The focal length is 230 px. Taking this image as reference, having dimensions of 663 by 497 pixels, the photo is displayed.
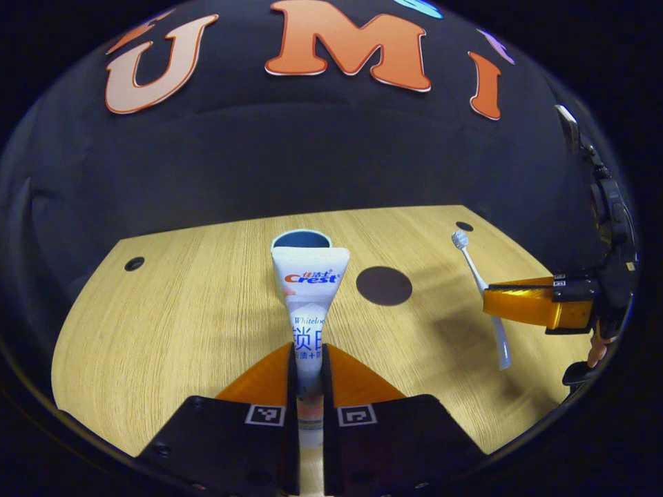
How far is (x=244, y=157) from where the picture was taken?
0.379 m

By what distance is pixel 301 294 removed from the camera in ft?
0.421

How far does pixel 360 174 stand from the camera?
476 millimetres

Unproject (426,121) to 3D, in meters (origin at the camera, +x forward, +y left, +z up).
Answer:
(0.404, -0.241, 0.342)

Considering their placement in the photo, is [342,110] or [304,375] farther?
[342,110]

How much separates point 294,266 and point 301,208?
401mm

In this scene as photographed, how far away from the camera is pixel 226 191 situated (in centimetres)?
42.1

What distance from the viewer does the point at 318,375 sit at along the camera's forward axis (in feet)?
0.359

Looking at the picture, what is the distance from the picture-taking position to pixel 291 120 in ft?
1.157

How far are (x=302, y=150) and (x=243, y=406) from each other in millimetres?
455

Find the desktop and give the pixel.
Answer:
(186, 310)

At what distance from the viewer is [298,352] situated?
11.6 cm

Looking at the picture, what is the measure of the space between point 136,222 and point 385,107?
683 mm

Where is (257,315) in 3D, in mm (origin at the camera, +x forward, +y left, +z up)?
(300, 109, -116)

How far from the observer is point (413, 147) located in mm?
453

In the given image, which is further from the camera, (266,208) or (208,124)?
(266,208)

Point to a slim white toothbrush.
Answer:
[478,276]

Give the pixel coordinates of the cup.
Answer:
(300,239)

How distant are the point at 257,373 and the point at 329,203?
47.0 centimetres

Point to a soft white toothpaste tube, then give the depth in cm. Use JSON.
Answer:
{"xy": [309, 290], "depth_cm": 12.9}
